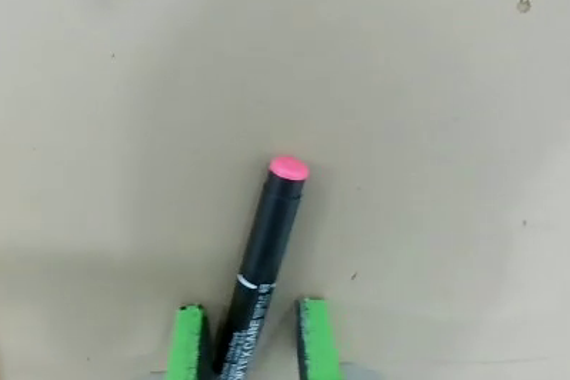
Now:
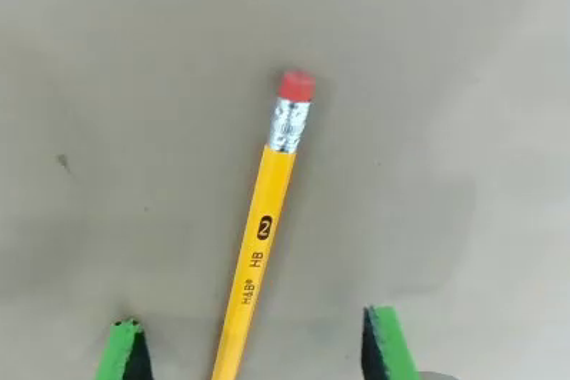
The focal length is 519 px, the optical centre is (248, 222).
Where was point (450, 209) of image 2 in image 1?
[134, 203]
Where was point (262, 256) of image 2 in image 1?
out of view
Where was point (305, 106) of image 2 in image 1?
out of view
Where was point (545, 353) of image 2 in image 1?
out of view
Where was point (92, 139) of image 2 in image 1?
out of view
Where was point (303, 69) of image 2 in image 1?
out of view
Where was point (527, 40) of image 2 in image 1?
[170, 1]
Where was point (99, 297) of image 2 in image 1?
out of view
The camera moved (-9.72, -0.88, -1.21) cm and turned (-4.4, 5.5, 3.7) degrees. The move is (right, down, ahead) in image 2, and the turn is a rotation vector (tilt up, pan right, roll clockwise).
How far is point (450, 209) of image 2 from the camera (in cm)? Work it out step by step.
Match in image 1: (134, 203)
Lens distortion: too large to triangulate
Estimated depth ≈ 13.6 cm
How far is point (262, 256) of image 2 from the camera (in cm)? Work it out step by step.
Match in image 1: out of view, so can't triangulate
Estimated depth ≈ 13.1 cm
